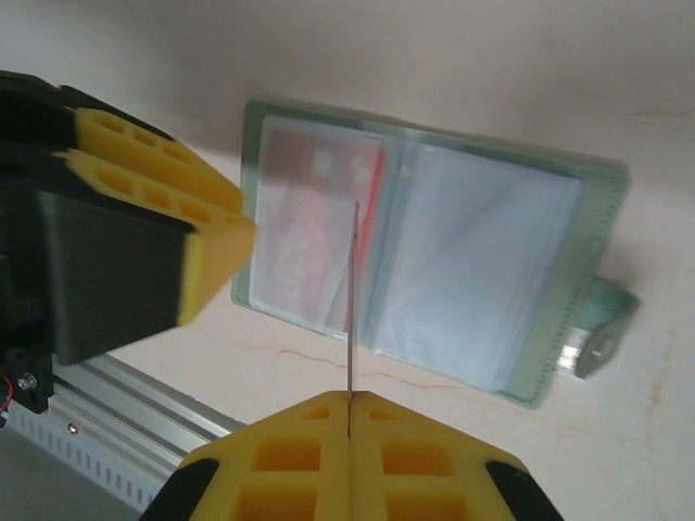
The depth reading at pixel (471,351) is 7.7in.
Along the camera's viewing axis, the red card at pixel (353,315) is 8.3in out.
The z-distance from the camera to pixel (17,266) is 4.3in.
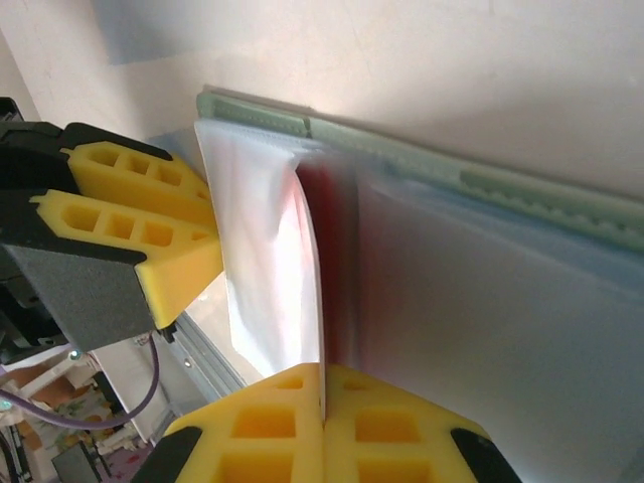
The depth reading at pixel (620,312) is 2.4in.
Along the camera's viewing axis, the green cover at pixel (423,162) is 3.1in out.
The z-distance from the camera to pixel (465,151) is 2.8in.
